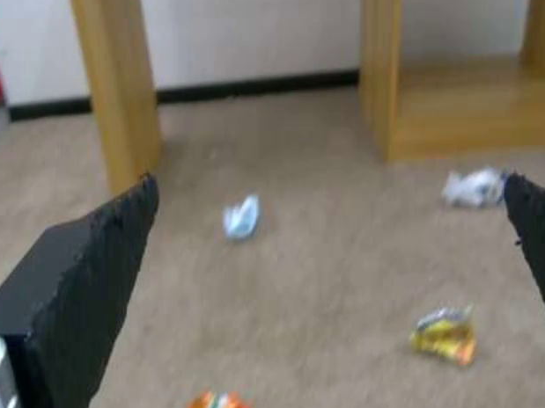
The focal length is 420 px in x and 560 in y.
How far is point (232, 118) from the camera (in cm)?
139.6
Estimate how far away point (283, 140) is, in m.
1.25
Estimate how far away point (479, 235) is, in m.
0.87
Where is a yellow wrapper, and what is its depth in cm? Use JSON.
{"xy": [444, 333], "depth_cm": 65.5}
